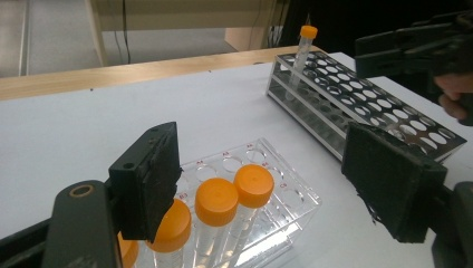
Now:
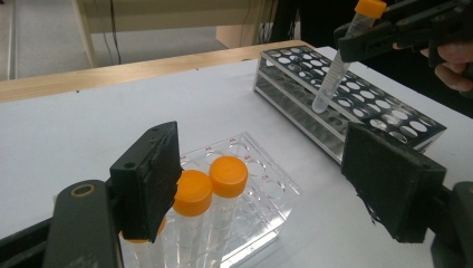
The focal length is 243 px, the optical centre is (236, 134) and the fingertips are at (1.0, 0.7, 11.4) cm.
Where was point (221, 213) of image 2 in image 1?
[242, 222]
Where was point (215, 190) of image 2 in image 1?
[241, 199]
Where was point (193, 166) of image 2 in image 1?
[211, 172]
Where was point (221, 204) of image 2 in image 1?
[244, 213]
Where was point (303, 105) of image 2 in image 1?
[317, 111]
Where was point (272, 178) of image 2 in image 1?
[290, 186]
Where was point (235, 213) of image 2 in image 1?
[254, 222]
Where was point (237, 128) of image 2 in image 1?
[251, 133]
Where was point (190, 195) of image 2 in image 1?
[216, 205]
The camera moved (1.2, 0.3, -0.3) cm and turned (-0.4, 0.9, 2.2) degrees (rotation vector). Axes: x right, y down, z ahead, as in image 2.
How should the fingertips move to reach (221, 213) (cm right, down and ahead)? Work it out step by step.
In image 1: (242, 222)
Lens distortion: small
Without the rotation = (242, 222) rotated by (0.4, -0.9, -2.2) degrees = (242, 220)
Parallax in x = 242 - 221 = 21 px
Pixels from centre = 242 - 236 = 6 px
Depth = (focal length * move right - pixels from centre * move ahead) / parallax = (243 * 1.2 - 6 * (-0.3)) / 21 = (291.6 - (-1.8)) / 21 = 293.4 / 21 = 14.0 cm
Right of the camera = (x - centre x) * depth / focal length = (221 - 236) * 14.0 / 243 = -0.9 cm
Down from the camera = (y - centre y) * depth / focal length = (213 - 134) * 14.0 / 243 = 4.6 cm
Offset = (right, down, depth) - fingertips = (-0.9, 4.6, 14.0) - (1.0, 0.7, 11.4) = (-1.9, 3.9, 2.6) cm
Is that point where the fingertips would close? no
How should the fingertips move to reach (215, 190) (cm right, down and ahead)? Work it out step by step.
In image 1: (241, 199)
Lens distortion: small
Without the rotation = (241, 199) rotated by (0.4, -0.9, -2.2) degrees = (240, 197)
Parallax in x = 240 - 215 = 25 px
Pixels from centre = 240 - 236 = 4 px
Depth = (focal length * move right - pixels from centre * move ahead) / parallax = (243 * 1.2 - 4 * (-0.3)) / 25 = (291.6 - (-1.2)) / 25 = 292.8 / 25 = 11.7 cm
Right of the camera = (x - centre x) * depth / focal length = (215 - 236) * 11.7 / 243 = -1.0 cm
Down from the camera = (y - centre y) * depth / focal length = (190 - 134) * 11.7 / 243 = 2.7 cm
Offset = (right, down, depth) - fingertips = (-1.0, 2.7, 11.7) - (1.0, 0.7, 11.4) = (-2.0, 2.0, 0.3) cm
Is that point where the fingertips would close? no
